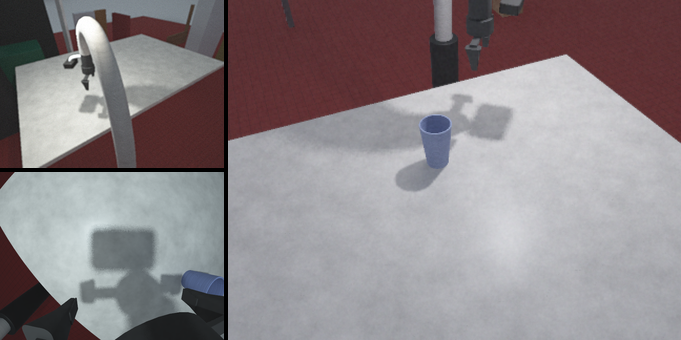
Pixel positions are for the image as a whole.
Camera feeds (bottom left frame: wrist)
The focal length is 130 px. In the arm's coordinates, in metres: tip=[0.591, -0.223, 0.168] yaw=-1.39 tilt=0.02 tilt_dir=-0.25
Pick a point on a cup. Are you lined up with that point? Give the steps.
Cup: pixel (203, 282)
Where the gripper would land: (116, 265)
Error right in the picture ≈ 0.166 m
Error up in the picture ≈ -0.030 m
Picture right, in the arm's axes = (cos(yaw), sin(yaw)) = (cos(-1.39), sin(-1.39)) = (0.180, -0.984)
Picture up, in the arm's axes = (-sin(yaw), cos(yaw)) = (0.984, 0.180)
Move = error right × picture right + error up × picture up = 0.166 × (0.180, -0.984) + (-0.030) × (0.984, 0.180) = (0.000, -0.169) m
Goal = tip + move = (0.591, -0.223) + (0.000, -0.169) = (0.591, -0.392) m
Distance to move = √(0.000² + (-0.169)²) = 0.169 m
Lined up (within 0.02 m)? 0.169 ≥ 0.02, so no
